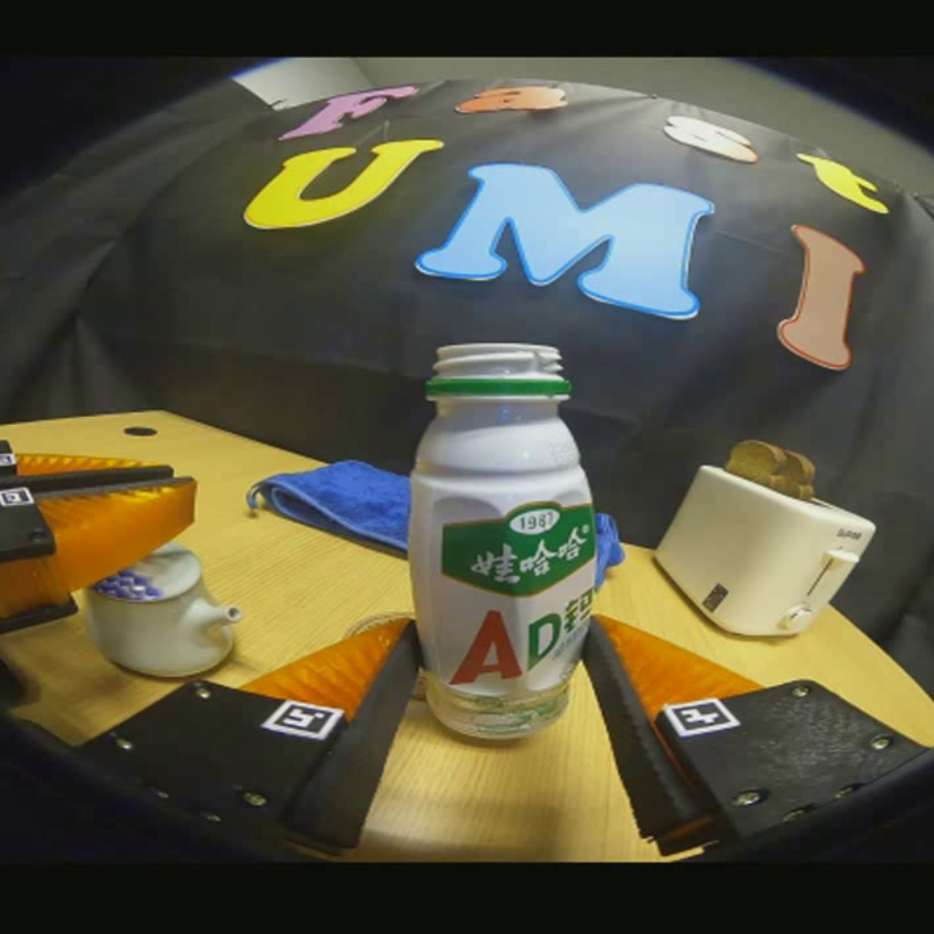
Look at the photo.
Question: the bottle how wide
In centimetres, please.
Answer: 5.4 cm

